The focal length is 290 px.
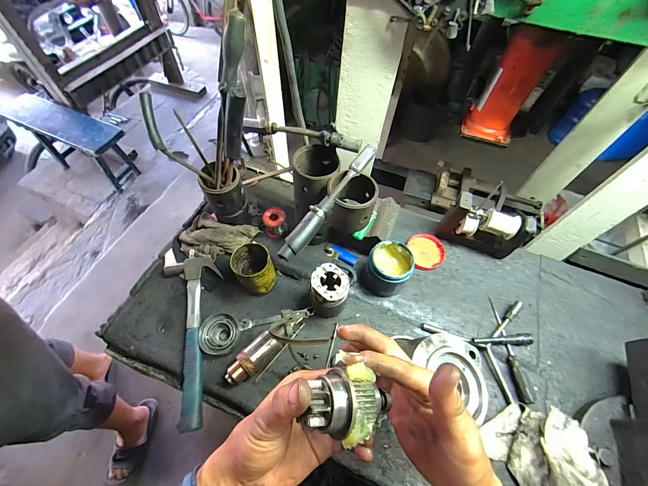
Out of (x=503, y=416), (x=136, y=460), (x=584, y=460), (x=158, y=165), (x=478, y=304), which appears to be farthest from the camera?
(x=158, y=165)

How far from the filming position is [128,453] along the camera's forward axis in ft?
3.819

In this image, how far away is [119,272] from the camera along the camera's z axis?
166.3cm

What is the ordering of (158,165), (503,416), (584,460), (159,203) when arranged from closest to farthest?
(584,460) → (503,416) → (159,203) → (158,165)

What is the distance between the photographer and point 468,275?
691 mm

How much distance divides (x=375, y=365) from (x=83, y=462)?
62.53 inches

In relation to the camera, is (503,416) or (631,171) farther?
(631,171)

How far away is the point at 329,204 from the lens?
0.470 m

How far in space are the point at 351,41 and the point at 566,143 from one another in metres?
0.798

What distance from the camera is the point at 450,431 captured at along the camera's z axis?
21.2 cm

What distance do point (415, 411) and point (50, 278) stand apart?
2.424 m

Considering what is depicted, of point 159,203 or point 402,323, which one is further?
point 159,203

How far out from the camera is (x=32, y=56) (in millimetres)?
1801

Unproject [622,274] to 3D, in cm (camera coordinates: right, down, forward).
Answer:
(73.3, 7.7, 71.0)

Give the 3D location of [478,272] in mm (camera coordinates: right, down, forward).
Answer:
(373, 71, 695)

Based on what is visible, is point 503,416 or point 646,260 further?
point 646,260

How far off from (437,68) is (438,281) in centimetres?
204.3

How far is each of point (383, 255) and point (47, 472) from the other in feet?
5.274

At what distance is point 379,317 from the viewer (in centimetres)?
62.8

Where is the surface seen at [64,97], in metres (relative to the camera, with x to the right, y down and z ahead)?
(-1.825, -1.021, 2.030)

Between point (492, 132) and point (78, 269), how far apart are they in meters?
2.429

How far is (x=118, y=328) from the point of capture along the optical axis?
59.0 cm

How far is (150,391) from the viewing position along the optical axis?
1.270 m
